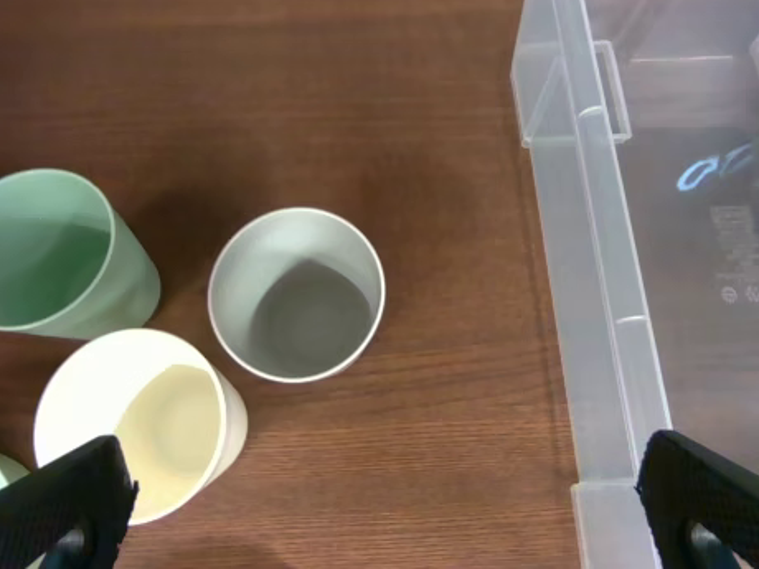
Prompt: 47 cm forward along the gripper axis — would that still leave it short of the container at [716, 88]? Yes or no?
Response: no

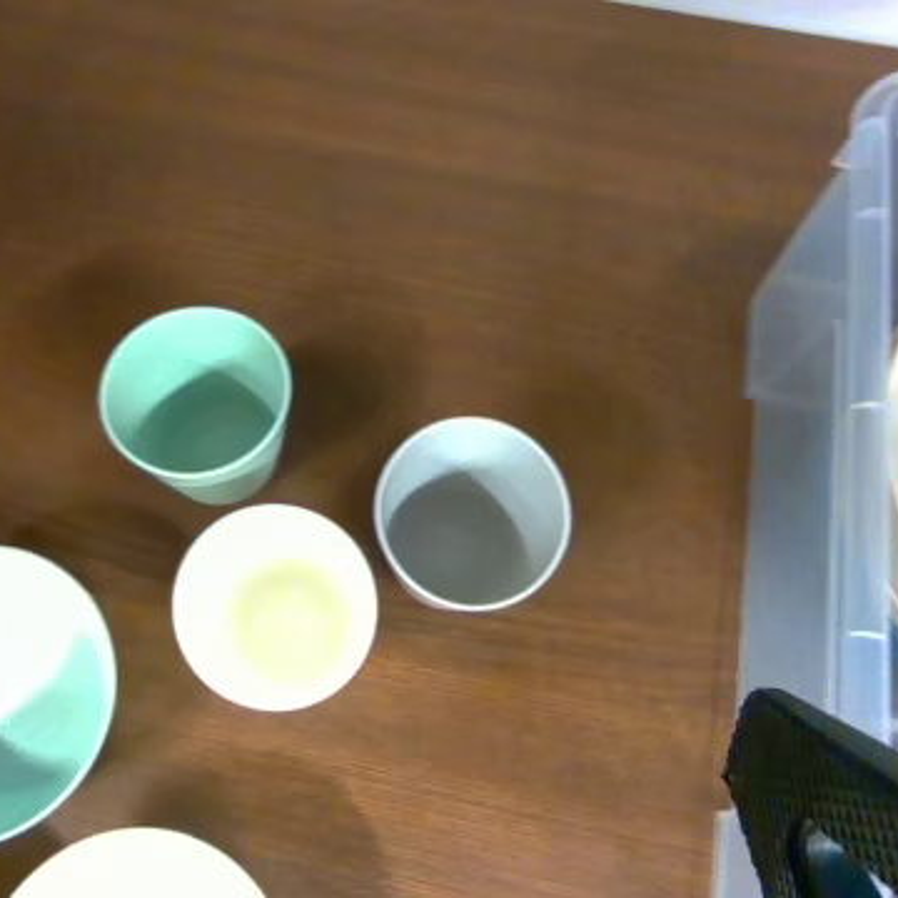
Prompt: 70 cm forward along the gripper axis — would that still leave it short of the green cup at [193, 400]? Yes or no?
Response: no

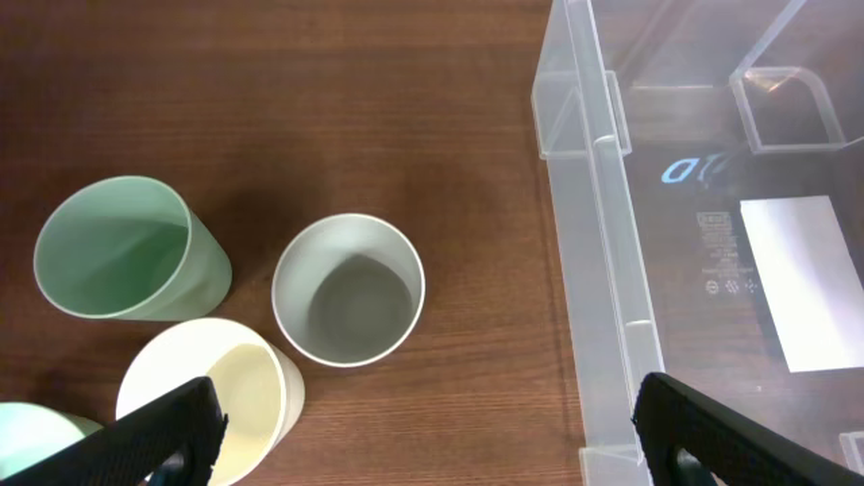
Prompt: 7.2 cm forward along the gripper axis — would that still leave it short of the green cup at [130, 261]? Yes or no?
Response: yes

